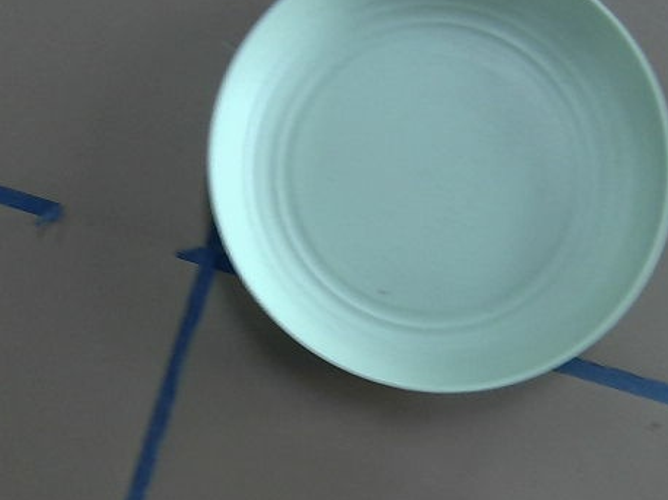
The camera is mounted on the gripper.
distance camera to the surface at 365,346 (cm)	34.1
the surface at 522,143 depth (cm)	36.1
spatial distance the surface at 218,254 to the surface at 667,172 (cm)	23.4
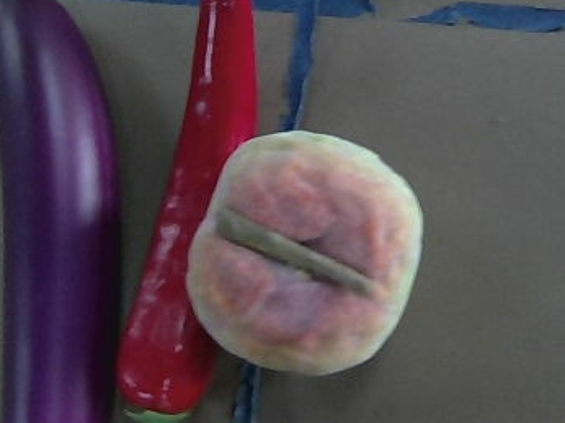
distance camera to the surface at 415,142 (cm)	28.9
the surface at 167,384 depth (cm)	27.2
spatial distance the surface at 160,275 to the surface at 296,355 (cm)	7.1
